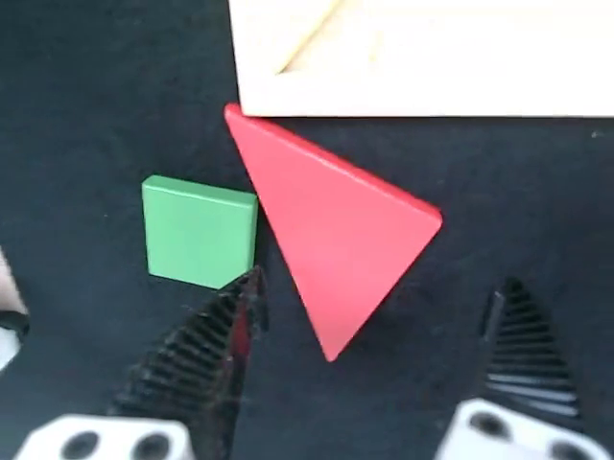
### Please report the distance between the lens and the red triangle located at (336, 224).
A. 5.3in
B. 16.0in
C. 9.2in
A

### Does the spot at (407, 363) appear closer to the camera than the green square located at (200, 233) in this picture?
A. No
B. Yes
A

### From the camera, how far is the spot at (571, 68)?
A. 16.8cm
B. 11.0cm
B

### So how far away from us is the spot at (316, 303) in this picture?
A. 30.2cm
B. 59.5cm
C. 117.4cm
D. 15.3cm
D

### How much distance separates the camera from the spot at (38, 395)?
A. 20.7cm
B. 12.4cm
A

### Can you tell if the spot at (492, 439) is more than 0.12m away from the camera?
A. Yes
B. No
B

